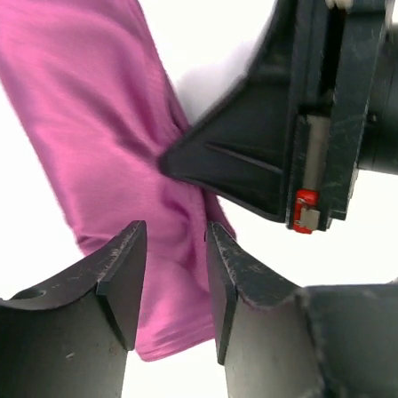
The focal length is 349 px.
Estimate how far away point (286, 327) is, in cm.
4.1
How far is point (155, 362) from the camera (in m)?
0.229
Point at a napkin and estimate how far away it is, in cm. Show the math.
Position in the image: (93, 140)
Endpoints: (44, 171), (179, 105)
Span in pixels = sqrt((179 - 44)^2 + (171 - 105)^2) = 150 px
Actual span: about 8.5 cm
Depth = focal length * actual span / span in pixels = 349 * 8.5 / 150 = 19.8 cm
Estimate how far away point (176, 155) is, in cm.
18.5
